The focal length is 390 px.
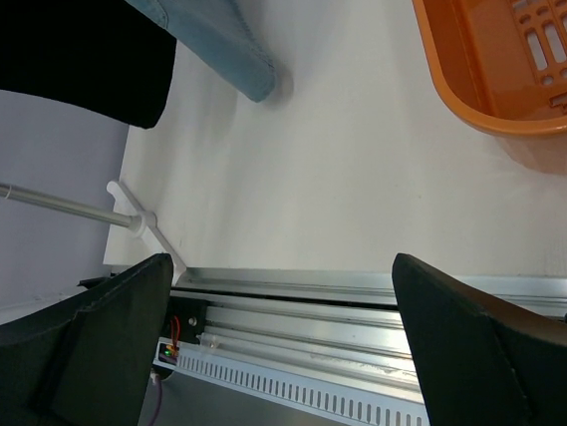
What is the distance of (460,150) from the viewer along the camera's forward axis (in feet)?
1.405

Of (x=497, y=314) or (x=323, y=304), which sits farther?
(x=323, y=304)

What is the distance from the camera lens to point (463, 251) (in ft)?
1.323

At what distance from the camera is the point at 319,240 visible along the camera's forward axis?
522mm

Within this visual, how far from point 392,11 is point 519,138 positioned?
36.6 centimetres

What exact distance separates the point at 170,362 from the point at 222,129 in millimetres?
416

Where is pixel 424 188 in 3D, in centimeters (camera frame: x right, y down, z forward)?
(16.1, -2.9, 44.6)

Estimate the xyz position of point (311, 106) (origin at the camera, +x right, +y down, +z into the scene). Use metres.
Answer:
(0.042, -0.160, 0.585)

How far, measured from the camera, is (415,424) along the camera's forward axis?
0.396m

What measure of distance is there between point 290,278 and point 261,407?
17.4 cm

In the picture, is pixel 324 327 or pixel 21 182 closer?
pixel 324 327

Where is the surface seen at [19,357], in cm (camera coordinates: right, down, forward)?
(-4.4, 2.4, 6.5)

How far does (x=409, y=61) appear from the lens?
0.494 m

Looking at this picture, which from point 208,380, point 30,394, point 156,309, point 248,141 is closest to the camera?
point 30,394

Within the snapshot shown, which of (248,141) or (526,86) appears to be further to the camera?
(248,141)

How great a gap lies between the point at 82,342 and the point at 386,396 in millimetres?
407

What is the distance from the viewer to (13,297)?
2.560 ft

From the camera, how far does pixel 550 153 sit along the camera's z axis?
284 millimetres

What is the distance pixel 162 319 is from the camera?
13.6 centimetres

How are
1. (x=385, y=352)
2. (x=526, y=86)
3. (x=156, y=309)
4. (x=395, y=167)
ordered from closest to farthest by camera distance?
1. (x=156, y=309)
2. (x=526, y=86)
3. (x=385, y=352)
4. (x=395, y=167)

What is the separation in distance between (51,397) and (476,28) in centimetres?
49.7

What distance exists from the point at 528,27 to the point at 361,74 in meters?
0.205

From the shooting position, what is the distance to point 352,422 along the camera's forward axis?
43.8 centimetres
